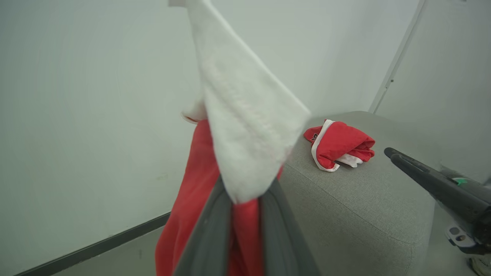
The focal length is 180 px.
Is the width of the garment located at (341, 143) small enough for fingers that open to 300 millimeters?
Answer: yes
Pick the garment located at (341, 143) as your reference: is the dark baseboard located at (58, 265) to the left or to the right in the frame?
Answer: left
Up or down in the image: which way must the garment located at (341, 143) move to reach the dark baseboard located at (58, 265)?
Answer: down
